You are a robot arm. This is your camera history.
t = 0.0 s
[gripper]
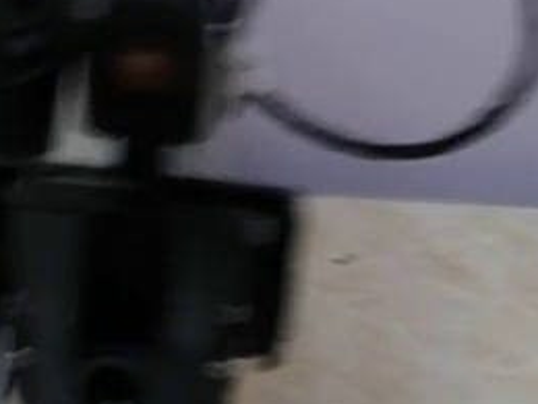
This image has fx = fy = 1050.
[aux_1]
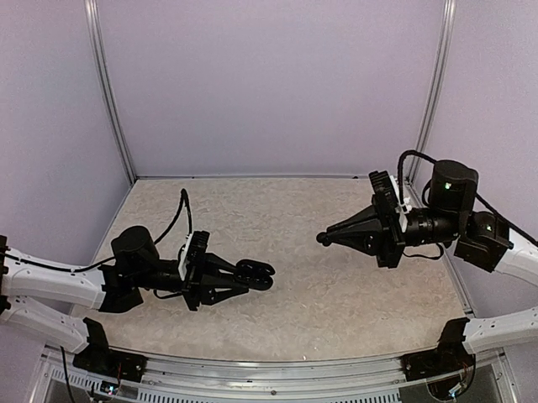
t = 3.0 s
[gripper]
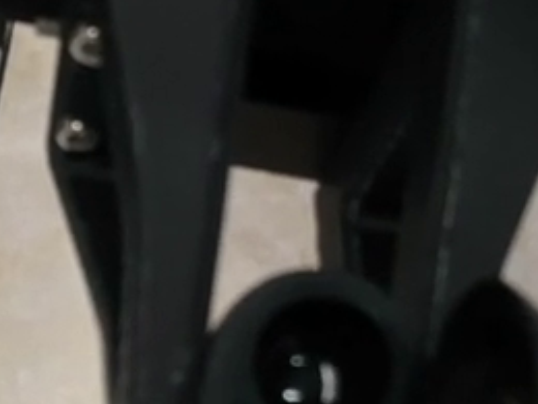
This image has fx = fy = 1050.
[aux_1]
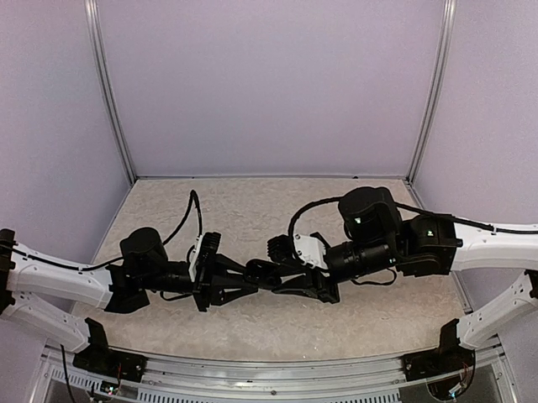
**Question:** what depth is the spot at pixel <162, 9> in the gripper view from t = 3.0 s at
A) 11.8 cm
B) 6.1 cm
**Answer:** A

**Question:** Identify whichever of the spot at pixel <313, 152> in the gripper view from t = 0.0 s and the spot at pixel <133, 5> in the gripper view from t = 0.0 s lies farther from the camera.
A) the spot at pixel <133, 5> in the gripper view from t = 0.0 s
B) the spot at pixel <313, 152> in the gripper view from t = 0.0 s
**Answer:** B

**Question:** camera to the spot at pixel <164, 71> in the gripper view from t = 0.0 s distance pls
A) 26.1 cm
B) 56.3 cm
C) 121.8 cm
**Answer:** A

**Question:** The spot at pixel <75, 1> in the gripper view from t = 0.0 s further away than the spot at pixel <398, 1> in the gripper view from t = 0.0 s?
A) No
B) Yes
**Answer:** A

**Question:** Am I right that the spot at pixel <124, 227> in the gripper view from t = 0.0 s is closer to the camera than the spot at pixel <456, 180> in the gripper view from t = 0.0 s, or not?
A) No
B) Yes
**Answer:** B

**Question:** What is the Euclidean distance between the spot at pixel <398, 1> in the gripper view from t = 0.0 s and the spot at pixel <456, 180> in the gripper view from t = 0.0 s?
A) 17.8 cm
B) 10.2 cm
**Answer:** A

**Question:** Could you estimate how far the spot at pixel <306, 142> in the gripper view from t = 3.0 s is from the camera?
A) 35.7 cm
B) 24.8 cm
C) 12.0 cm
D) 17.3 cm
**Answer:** D

